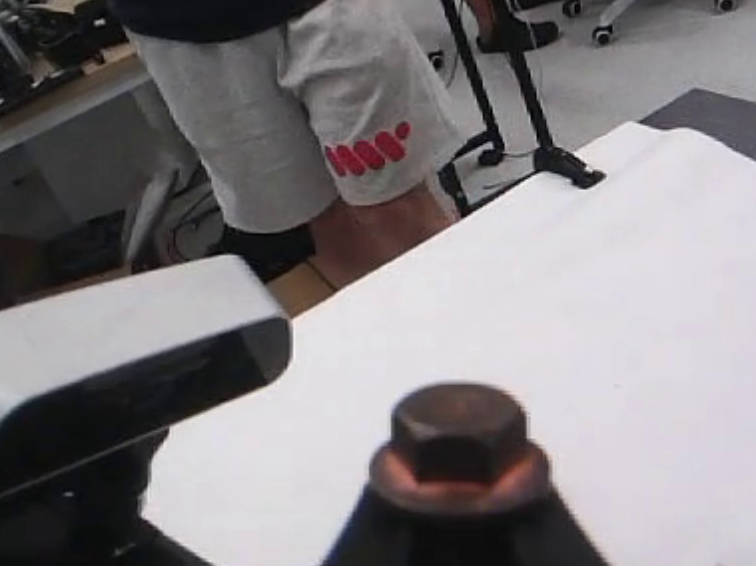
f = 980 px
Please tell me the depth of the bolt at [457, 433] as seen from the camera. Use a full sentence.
The camera is separated from the bolt at [457, 433] by 10.4 cm.
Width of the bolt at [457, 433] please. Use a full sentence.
To grasp the bolt at [457, 433], the gripper must open about 1.5 cm.
